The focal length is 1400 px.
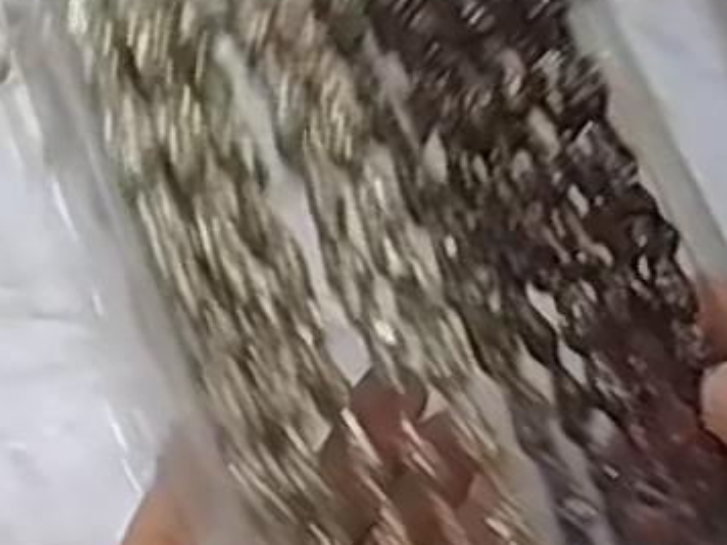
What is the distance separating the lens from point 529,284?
30.3 centimetres

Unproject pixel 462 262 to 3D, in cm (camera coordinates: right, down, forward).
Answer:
(2.1, -0.2, 29.6)

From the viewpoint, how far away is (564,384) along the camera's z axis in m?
0.295

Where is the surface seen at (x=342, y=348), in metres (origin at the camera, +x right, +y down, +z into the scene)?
(-0.004, 0.015, 0.274)

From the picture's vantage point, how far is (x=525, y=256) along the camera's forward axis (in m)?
0.306

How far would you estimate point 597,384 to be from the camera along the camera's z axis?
0.297 meters

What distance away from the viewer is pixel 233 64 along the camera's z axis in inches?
11.40

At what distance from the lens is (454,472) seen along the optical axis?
0.895ft

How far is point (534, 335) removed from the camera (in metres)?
0.296

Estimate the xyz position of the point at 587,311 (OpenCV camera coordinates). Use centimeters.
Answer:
(4.8, 0.9, 30.6)

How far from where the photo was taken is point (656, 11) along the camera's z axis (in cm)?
51.0

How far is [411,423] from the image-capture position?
0.897 ft
